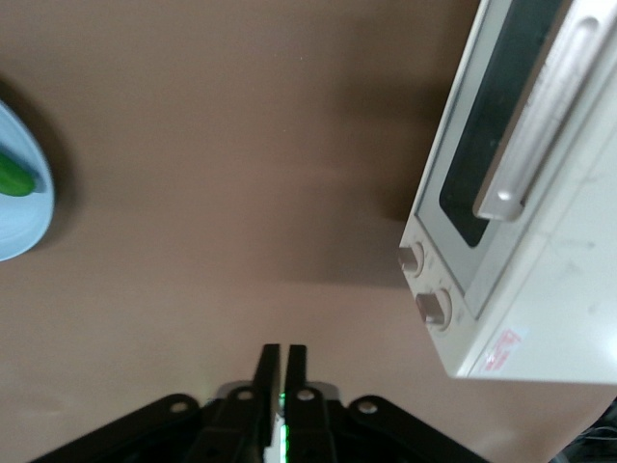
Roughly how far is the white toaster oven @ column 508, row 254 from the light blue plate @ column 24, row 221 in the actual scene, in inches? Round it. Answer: 19
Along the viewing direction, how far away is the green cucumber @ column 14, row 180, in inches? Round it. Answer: 14
